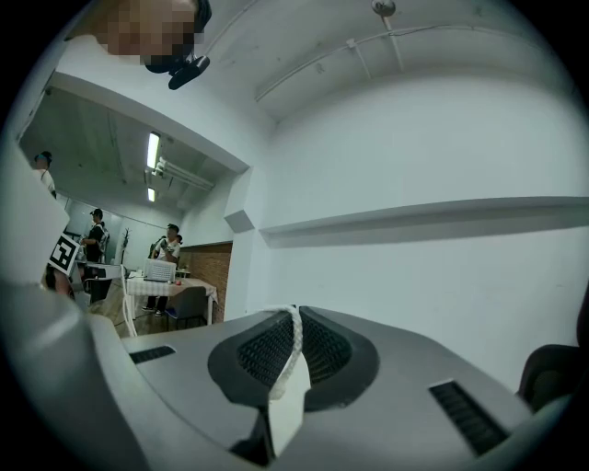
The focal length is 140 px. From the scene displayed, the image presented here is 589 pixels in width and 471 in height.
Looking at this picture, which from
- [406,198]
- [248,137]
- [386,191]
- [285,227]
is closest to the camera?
[406,198]

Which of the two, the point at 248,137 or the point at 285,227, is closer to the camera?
the point at 285,227

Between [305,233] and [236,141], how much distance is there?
1.202 meters

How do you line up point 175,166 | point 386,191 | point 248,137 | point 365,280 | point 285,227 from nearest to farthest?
point 386,191 → point 365,280 → point 285,227 → point 248,137 → point 175,166

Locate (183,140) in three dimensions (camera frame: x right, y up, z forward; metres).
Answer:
(-1.069, 0.900, 0.949)

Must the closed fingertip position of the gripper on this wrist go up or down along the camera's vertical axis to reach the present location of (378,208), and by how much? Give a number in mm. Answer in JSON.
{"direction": "up", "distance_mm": 197}

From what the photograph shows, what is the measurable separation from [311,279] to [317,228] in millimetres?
390

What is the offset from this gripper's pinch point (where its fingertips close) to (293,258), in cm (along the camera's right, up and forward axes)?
(-1.7, -15.1, 104.2)

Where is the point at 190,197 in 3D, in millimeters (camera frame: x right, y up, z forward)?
(-3562, 1268, 3970)

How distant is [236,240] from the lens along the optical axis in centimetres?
143.2

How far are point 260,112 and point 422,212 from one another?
215.1 centimetres

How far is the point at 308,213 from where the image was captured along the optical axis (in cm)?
97.3

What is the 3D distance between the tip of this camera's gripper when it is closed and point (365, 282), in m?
0.827

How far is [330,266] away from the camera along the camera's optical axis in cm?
93.6

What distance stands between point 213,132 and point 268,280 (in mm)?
1509

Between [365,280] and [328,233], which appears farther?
[328,233]

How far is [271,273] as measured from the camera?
49.73 inches

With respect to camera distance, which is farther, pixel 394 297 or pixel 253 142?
pixel 253 142

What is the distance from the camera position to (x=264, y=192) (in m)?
1.371

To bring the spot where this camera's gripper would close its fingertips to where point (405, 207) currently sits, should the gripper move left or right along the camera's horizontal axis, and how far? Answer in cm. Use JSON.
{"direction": "right", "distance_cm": 58.5}

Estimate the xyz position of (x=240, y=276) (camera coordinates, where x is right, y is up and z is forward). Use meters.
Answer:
(-0.524, -0.397, 1.235)

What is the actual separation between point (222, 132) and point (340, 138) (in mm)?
1134

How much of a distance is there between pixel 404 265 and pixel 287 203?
0.936 metres

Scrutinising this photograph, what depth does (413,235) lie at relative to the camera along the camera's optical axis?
2.164 feet

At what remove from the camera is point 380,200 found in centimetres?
69.0

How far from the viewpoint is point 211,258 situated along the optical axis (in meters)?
2.292

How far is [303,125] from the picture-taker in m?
1.328
